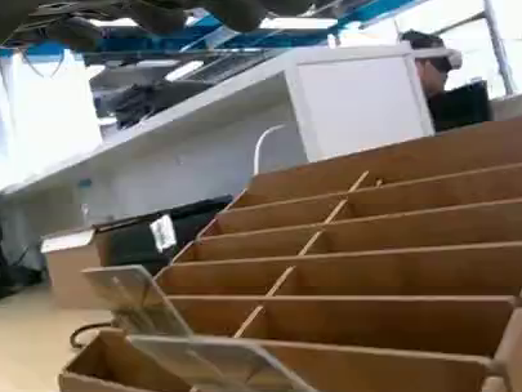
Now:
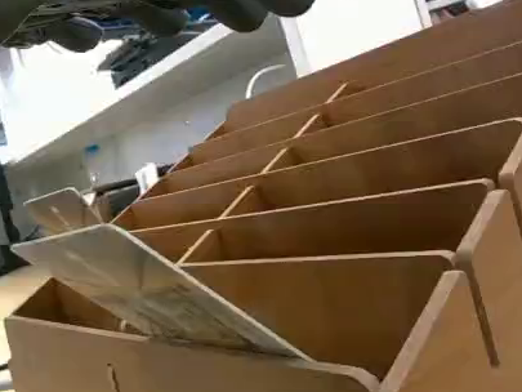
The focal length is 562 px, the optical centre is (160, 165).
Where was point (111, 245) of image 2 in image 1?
[238, 355]
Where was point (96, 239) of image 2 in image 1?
[225, 349]
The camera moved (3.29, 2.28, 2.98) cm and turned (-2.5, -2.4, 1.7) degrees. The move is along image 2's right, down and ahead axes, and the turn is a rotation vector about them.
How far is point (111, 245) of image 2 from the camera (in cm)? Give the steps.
Same point in image 1: (238, 355)
Lens distortion: small
Without the rotation = (238, 355) rotated by (2.5, 2.4, -1.7) degrees = (266, 327)
Disparity in x = 266 - 111 = 155 px
Pixels from centre = 266 - 160 = 106 px
Depth = (focal length * move right - pixels from centre * move ahead) / disparity = (562 * 3.29 - 106 * 2.98) / 155 = (1848.98 - 315.88) / 155 = 1533.1 / 155 = 9.9 cm
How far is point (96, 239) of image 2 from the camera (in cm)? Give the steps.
Same point in image 1: (225, 349)
Lens distortion: small
Without the rotation = (225, 349) rotated by (2.5, 2.4, -1.7) degrees = (253, 321)
Disparity in x = 253 - 96 = 157 px
Pixels from centre = 253 - 160 = 93 px
Depth = (focal length * move right - pixels from centre * move ahead) / disparity = (562 * 3.29 - 93 * 2.98) / 157 = (1848.98 - 277.14) / 157 = 1571.84 / 157 = 10.0 cm
